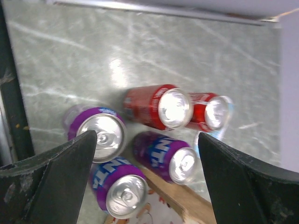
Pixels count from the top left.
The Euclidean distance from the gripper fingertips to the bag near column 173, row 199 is 13 cm.
